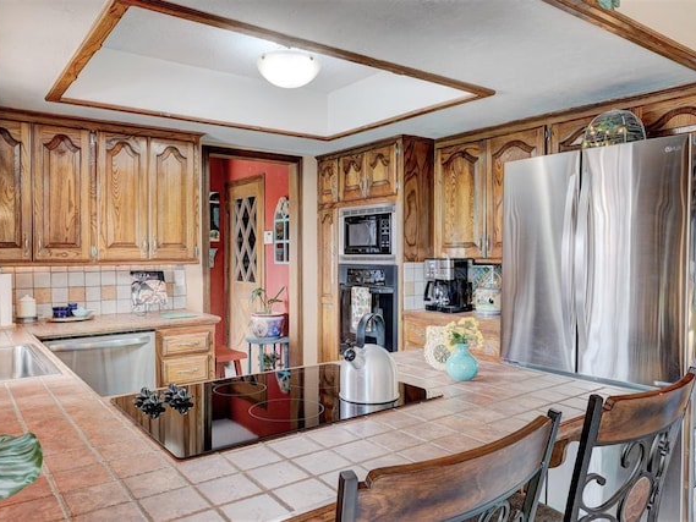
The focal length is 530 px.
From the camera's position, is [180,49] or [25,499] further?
[180,49]

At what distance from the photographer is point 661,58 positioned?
7.16 feet

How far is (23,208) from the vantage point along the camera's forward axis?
3.09 metres

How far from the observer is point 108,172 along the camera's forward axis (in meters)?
3.35

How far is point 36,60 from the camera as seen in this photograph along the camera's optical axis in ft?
7.22

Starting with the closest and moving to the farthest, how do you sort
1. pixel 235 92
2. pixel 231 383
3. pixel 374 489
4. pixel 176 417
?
pixel 374 489
pixel 176 417
pixel 231 383
pixel 235 92

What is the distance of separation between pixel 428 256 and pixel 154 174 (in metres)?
2.00

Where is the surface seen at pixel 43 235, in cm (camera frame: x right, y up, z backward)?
(-184, 16, -316)

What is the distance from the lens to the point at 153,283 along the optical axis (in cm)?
378

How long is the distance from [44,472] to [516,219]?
2.32 m

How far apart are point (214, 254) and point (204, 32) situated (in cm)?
380

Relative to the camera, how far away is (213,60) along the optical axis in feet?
10.1

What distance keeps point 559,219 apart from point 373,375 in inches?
55.6

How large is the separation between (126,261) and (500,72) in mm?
2519

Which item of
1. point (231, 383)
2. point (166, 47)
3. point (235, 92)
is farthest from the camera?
point (235, 92)

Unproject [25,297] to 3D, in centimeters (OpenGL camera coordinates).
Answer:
(-203, -23, -327)

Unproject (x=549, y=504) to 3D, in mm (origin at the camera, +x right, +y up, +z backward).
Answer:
(773, -933, -2041)

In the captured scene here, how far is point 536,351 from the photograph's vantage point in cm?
259

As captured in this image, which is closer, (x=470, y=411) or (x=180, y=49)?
(x=470, y=411)

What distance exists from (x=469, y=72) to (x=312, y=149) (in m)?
2.07

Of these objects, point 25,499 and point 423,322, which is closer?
point 25,499

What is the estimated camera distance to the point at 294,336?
15.3ft

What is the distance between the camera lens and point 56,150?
3190 millimetres
